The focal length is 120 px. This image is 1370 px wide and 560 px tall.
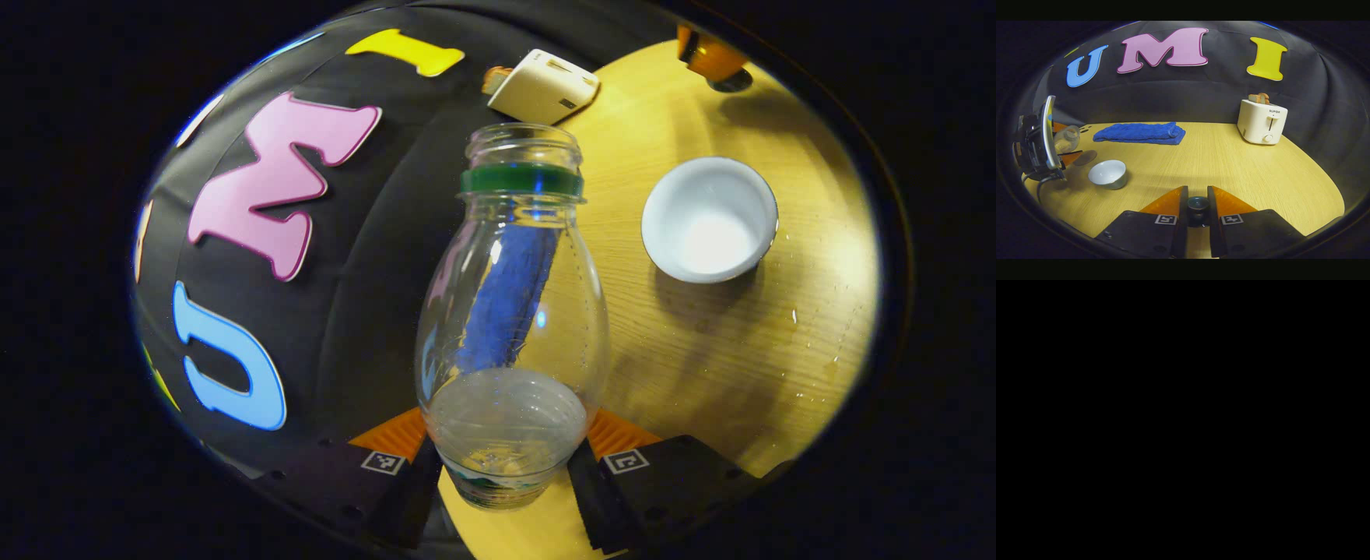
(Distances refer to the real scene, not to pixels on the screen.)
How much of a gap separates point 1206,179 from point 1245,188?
81 millimetres

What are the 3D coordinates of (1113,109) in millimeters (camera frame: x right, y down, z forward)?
(-397, -202, 543)

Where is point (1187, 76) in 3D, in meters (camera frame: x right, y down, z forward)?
(0.008, -0.281, 0.392)

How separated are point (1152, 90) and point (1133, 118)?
0.683 ft

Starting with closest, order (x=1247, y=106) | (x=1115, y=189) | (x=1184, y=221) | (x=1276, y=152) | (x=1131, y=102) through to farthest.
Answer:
(x=1184, y=221) < (x=1115, y=189) < (x=1276, y=152) < (x=1247, y=106) < (x=1131, y=102)

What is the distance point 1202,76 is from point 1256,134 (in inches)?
12.24

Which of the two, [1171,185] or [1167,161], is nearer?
[1171,185]

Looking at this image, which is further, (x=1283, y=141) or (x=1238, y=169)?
(x=1283, y=141)

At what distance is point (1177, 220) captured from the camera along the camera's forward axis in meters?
0.065

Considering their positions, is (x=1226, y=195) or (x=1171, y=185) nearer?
(x=1226, y=195)

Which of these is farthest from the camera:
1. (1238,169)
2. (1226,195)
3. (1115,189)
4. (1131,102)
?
(1131,102)

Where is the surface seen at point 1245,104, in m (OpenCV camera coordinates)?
(0.218, -0.150, 0.366)

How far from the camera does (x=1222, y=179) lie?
0.676ft

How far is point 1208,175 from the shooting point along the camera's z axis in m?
0.222

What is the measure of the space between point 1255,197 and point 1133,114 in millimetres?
611

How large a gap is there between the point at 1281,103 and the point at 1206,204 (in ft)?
1.902

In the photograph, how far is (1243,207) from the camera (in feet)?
0.247

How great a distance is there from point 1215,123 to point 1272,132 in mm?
260

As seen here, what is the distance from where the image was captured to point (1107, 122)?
61.0 centimetres

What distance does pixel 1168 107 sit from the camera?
502mm

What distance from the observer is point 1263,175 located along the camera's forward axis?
0.654 feet

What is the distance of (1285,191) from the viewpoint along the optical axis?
142 millimetres

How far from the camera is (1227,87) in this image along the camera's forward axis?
0.398m
